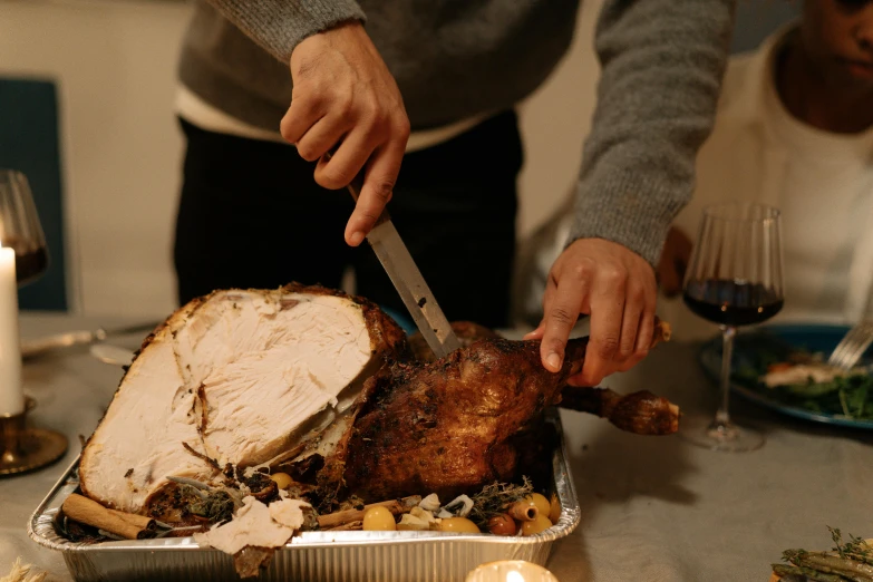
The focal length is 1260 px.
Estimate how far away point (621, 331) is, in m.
0.956
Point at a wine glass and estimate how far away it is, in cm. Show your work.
Position in the image: (734, 296)
Opposite edges: (720, 449), (743, 202)
Apparent size = sqrt((743 - 720)**2 + (449 - 202)**2) = 248 px
Real size ~ 21.0 cm
Distance from the camera = focal length * real size / apparent size = 1260 * 21.0 / 248 = 106.7 cm
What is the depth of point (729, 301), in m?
1.060
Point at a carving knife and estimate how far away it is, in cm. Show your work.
Position in the image: (408, 281)
Opposite edges: (352, 181), (448, 352)
Apparent size = sqrt((448 - 352)**2 + (352 - 181)**2) = 196 px
Real size ~ 14.8 cm
Distance from the camera = focal length * real size / apparent size = 1260 * 14.8 / 196 = 95.1 cm
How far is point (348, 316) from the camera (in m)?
0.967
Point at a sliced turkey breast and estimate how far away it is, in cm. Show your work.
Position in the image: (233, 388)
Opposite edges: (79, 468), (378, 310)
Apparent size = sqrt((378 - 79)**2 + (468 - 310)**2) = 338 px
Real size ~ 25.4 cm
Distance from the camera = focal length * real size / apparent size = 1260 * 25.4 / 338 = 94.7 cm
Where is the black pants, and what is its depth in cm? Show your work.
Position in the image: (308, 220)
Opposite edges: (177, 216), (512, 223)
Apparent size = sqrt((512 - 177)**2 + (223 - 216)**2) = 335 px
Real size ~ 35.1 cm
Distance from the camera = focal length * real size / apparent size = 1260 * 35.1 / 335 = 132.0 cm
